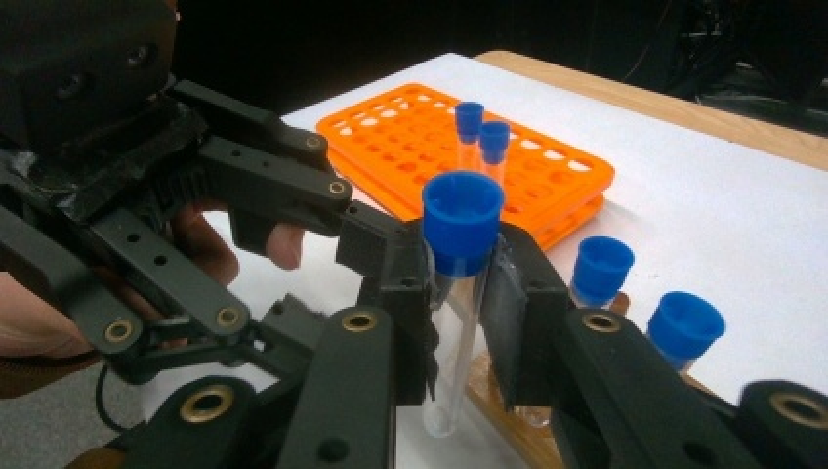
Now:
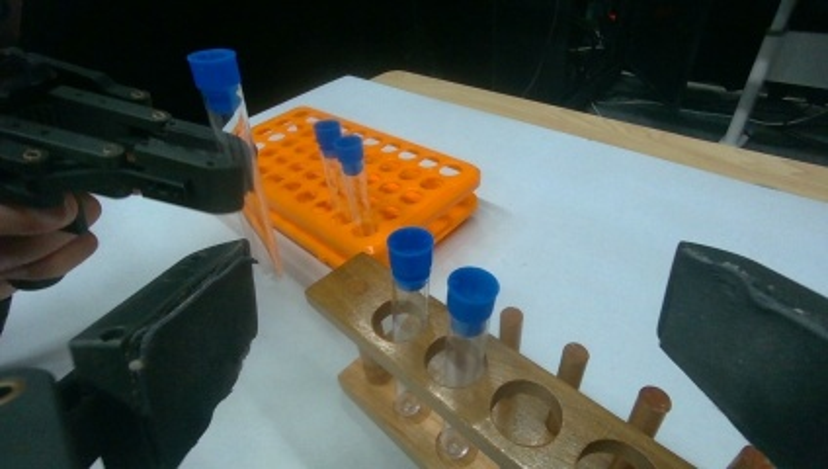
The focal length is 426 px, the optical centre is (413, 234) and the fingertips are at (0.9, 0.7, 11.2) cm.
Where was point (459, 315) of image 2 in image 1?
[671, 348]
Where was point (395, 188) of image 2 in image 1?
[518, 179]
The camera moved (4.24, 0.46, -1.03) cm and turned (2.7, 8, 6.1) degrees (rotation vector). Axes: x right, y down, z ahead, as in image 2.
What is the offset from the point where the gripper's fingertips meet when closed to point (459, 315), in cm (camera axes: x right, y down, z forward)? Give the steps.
Match in image 1: (671, 348)
Lens distortion: small
Without the rotation = (671, 348) rotated by (-2.7, -8, -6.1) degrees = (609, 337)
Parallax in x = 609 - 459 = 150 px
Pixels from centre = 609 - 413 = 196 px
Depth = (focal length · move right - pixels from centre · move ahead) / parallax = (426 · 4.24 - 196 · (-1.03)) / 150 = (1806.24 - (-201.88)) / 150 = 2008.12 / 150 = 13.4 cm
Right of the camera = (x - centre x) · depth / focal length = (459 - 413) · 13.4 / 426 = 1.4 cm
Down from the camera = (y - centre y) · depth / focal length = (315 - 234) · 13.4 / 426 = 2.5 cm
From the fingertips = (right, down, depth) - fingertips = (1.4, 2.5, 13.4) - (0.9, 0.7, 11.2) = (0.5, 1.8, 2.2) cm
Between the fingers? no
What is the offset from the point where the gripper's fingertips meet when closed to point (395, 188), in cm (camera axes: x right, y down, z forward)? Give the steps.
Match in image 1: (518, 179)
Lens distortion: small
Without the rotation = (518, 179) rotated by (-2.7, -8, -6.1) degrees = (451, 193)
Parallax in x = 451 - 395 = 56 px
Pixels from centre = 451 - 413 = 38 px
Depth = (focal length · move right - pixels from centre · move ahead) / parallax = (426 · 4.24 - 38 · (-1.03)) / 56 = (1806.24 - (-39.14)) / 56 = 1845.38 / 56 = 33.0 cm
Right of the camera = (x - centre x) · depth / focal length = (395 - 413) · 33.0 / 426 = -1.4 cm
Down from the camera = (y - centre y) · depth / focal length = (188 - 234) · 33.0 / 426 = -3.6 cm
From the fingertips = (right, down, depth) - fingertips = (-1.4, -3.6, 33.0) - (0.9, 0.7, 11.2) = (-2.3, -4.3, 21.8) cm
Between the fingers? no
